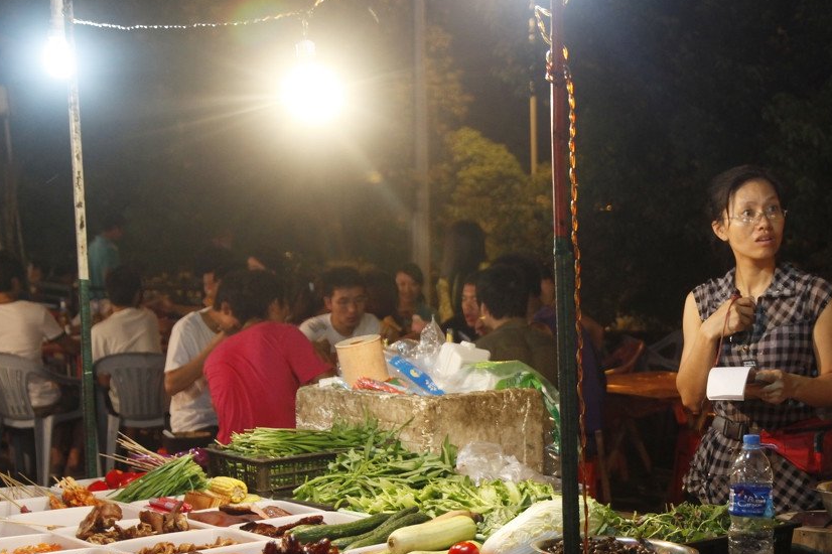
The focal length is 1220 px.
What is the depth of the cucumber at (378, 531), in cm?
434.0
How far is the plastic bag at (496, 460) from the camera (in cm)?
510.5
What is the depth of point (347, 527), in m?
4.324
